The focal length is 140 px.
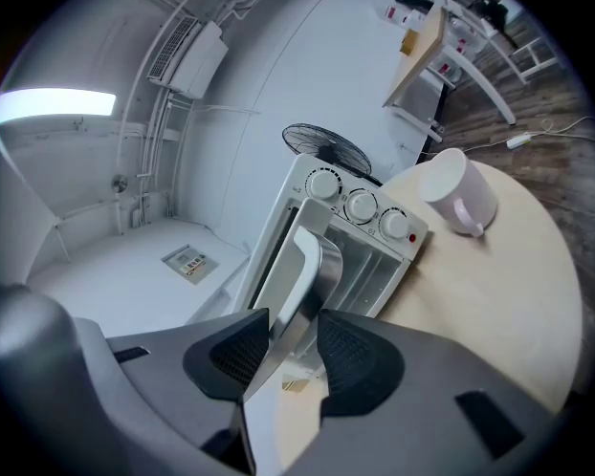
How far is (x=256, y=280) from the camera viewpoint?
0.771ft

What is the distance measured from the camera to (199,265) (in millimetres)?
1432

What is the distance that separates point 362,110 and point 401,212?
1.754 metres

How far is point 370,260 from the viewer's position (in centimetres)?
22.4

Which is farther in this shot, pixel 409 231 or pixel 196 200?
pixel 196 200

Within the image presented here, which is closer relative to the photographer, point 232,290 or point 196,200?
point 232,290

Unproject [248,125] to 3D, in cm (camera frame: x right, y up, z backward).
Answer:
(-58.6, 135.1, -142.1)

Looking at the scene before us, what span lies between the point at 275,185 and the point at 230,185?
63.2 centimetres

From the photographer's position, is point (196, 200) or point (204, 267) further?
point (196, 200)

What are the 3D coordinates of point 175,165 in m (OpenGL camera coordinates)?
(-1.773, 1.057, -1.591)

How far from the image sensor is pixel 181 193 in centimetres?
183.5

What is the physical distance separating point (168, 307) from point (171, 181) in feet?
5.998

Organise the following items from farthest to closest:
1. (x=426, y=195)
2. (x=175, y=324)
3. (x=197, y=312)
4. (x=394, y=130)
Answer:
1. (x=394, y=130)
2. (x=197, y=312)
3. (x=175, y=324)
4. (x=426, y=195)

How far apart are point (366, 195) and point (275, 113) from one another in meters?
1.826

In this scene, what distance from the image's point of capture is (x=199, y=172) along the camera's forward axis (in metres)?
1.697

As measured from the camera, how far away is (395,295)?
0.758 feet

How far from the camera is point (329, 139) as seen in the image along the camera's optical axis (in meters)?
1.075

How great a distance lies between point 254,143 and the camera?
148.7cm

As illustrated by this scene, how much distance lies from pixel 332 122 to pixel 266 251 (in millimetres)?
1703

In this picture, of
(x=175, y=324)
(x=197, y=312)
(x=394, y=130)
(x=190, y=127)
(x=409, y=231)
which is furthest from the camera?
(x=190, y=127)

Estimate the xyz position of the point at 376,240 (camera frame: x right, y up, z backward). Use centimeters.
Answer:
(12.1, -0.4, -20.6)

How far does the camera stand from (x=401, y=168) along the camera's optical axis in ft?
4.421

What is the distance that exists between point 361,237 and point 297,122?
1704mm
